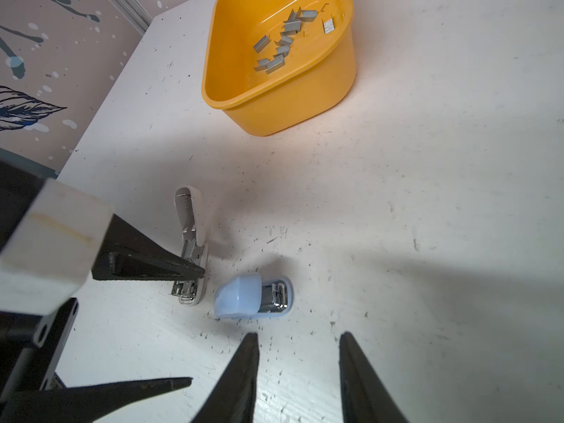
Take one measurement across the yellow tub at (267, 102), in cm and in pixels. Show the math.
True size ≈ 16.4 cm
Opposite edges: (204, 68), (355, 68)
Size in pixels = 355 - 204 = 151 px
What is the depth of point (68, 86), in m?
0.581
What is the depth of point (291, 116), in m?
0.246
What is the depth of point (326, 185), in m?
0.219
